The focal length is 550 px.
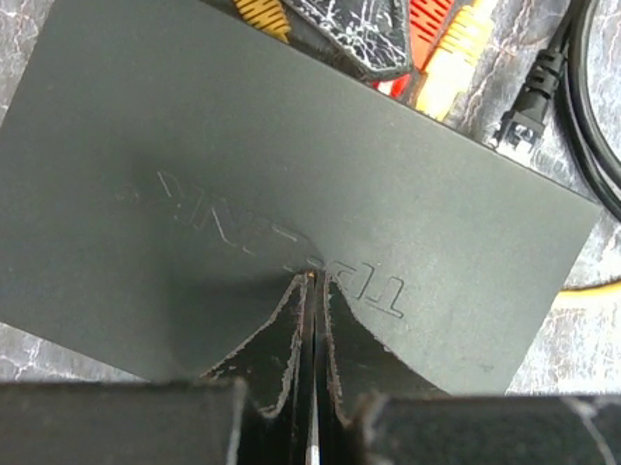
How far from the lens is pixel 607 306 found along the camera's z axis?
0.20 m

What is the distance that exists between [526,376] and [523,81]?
10.3 centimetres

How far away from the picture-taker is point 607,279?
19.7 cm

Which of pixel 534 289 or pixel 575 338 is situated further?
pixel 575 338

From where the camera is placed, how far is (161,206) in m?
0.15

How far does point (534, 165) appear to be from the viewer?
0.618ft

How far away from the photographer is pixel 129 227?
0.481 feet

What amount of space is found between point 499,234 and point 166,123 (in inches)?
3.82

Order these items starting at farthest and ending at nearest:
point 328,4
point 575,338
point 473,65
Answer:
point 575,338 → point 473,65 → point 328,4

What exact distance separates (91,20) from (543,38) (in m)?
0.14

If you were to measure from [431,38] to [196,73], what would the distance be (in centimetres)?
6.8

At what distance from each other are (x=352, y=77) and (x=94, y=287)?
8.9 centimetres

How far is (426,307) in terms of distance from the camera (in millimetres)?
157

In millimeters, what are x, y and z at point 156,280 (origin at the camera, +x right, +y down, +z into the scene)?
(-42, 13, 149)

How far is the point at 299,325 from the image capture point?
0.11m

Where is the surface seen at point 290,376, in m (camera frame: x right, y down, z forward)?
(-0.003, 0.022, 0.083)

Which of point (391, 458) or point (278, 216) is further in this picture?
point (278, 216)

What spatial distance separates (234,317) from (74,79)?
2.96 inches

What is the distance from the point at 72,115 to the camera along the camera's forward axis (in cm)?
14.2

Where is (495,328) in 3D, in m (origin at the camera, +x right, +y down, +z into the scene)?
(0.054, 0.028, 0.160)

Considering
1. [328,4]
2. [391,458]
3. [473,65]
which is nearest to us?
[391,458]

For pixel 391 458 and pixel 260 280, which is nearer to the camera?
pixel 391 458

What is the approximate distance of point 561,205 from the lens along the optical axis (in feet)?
0.51
